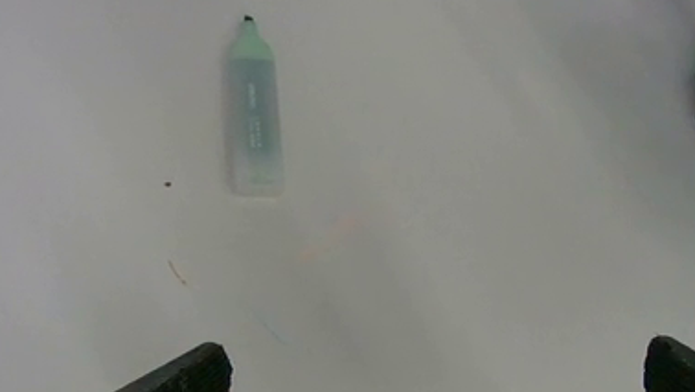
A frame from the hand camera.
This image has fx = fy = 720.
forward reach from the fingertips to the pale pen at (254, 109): 21.4 centimetres
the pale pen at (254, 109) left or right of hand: Left
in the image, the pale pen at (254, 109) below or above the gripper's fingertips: Above
